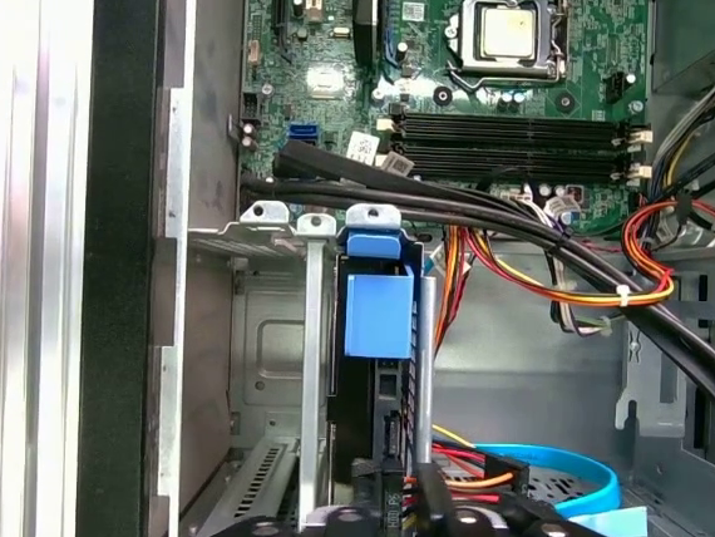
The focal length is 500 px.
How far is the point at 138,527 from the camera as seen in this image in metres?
0.137

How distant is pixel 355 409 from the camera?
15.9 cm

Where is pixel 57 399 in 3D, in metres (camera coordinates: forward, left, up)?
(0.312, 0.190, -0.083)

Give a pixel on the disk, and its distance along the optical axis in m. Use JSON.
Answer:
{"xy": [378, 358], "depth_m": 0.159}

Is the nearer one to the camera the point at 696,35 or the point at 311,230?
the point at 311,230

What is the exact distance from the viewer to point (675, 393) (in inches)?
9.83

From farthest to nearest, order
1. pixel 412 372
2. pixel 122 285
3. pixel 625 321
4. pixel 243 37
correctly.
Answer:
pixel 243 37 → pixel 625 321 → pixel 412 372 → pixel 122 285

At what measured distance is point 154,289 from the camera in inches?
5.63

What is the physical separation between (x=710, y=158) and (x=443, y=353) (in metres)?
0.192

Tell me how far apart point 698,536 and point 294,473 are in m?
0.198

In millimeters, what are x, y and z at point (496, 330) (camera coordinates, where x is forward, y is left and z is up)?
(312, -88, -40)

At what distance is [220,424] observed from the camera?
0.890ft

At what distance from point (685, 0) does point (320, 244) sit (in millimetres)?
274

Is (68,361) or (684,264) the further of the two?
(68,361)

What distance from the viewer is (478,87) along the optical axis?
30.0 cm

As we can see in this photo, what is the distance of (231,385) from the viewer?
1.001 feet

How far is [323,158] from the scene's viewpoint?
23.5 cm

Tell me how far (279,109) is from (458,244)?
14.0cm
